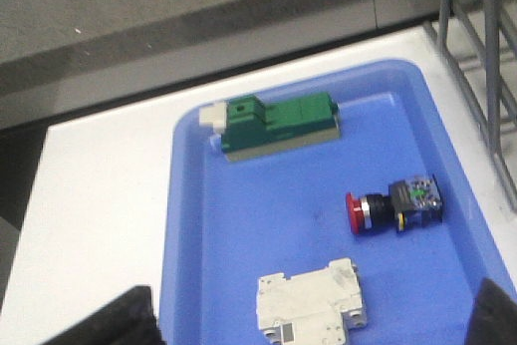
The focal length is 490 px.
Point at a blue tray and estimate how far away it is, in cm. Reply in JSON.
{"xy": [249, 219], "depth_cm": 45.3}
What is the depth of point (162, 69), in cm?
57.5
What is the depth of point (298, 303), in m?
0.351
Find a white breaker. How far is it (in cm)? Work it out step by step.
Pixel: (306, 311)
Edge pixels: (261, 330), (364, 309)
Apparent size = √((364 - 261)² + (330 - 309)²) = 105 px
Real size ≈ 7.5 cm
Depth = focal length × real size / apparent size = 490 × 7.5 / 105 = 35.0 cm
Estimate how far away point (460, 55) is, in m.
0.512
